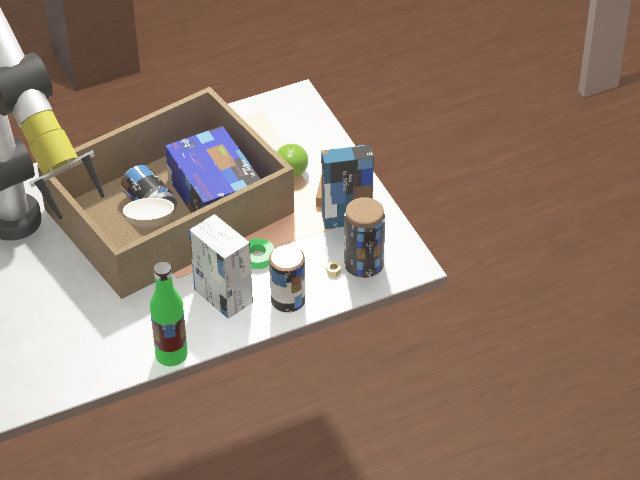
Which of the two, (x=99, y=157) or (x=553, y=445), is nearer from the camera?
(x=99, y=157)

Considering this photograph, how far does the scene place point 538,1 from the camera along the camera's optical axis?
5.248m

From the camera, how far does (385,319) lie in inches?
171.55

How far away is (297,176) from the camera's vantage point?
3514 mm

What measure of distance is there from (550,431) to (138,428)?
975mm

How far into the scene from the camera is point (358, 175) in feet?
10.948

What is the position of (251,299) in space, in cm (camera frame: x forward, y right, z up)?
(328.3, -12.9, -11.2)

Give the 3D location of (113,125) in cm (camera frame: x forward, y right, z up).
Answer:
(487.2, -57.9, 32.1)

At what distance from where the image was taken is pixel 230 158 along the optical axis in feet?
11.262

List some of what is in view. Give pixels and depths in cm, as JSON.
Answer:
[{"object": "can", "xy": [287, 278], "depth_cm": 320.3}, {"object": "jar", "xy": [364, 237], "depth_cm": 324.9}]

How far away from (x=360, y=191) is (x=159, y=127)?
44.8 cm

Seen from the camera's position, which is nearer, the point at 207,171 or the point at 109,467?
the point at 207,171

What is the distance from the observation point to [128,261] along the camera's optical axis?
3.247 metres

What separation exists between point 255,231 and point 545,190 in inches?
57.39

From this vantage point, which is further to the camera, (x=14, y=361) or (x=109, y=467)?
(x=109, y=467)

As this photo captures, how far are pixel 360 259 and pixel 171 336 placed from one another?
15.97 inches

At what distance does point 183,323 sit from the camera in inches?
123.32

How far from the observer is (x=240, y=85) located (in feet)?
16.364
